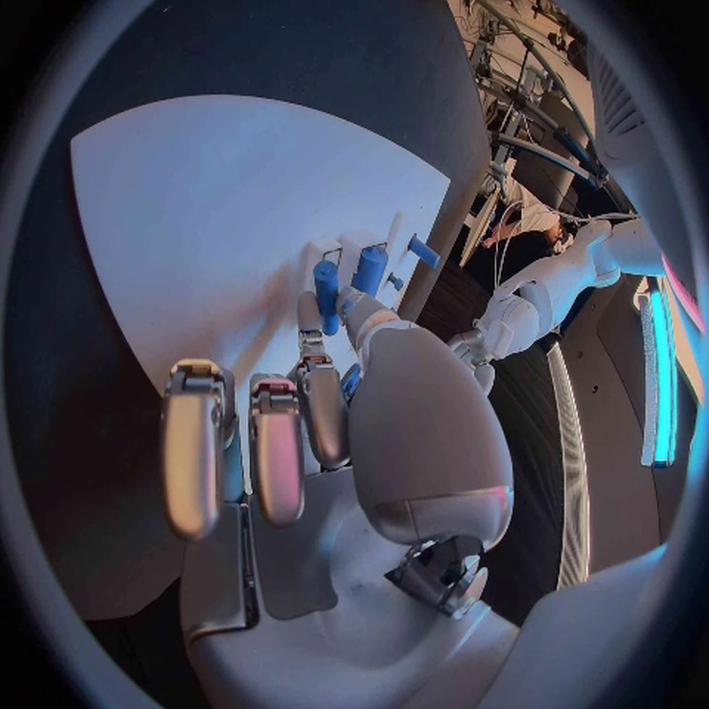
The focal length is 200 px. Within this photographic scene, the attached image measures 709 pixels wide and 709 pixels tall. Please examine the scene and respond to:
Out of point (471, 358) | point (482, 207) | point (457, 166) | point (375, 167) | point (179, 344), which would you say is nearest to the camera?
point (179, 344)

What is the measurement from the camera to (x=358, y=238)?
144 mm

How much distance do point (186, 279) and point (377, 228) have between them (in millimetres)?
160

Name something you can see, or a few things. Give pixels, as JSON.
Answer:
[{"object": "cyan light strip", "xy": [660, 378]}]

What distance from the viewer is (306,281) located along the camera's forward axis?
0.459 feet

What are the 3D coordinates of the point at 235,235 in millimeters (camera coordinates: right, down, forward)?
(-55, -46, 81)

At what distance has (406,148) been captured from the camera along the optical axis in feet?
0.45

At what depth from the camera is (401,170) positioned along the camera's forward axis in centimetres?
14.8

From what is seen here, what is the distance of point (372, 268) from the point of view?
14.7 centimetres

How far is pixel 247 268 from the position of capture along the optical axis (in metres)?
0.10

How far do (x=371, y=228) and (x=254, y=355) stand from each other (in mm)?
132

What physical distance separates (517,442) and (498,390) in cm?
35.7

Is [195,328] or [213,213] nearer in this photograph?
[213,213]

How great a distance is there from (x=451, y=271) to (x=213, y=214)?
99.77 inches

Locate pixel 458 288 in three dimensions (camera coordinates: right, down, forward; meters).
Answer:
(1.238, -0.586, 1.988)

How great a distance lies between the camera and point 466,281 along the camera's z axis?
2138 mm

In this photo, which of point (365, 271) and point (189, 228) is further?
point (365, 271)

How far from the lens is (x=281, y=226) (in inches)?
3.90
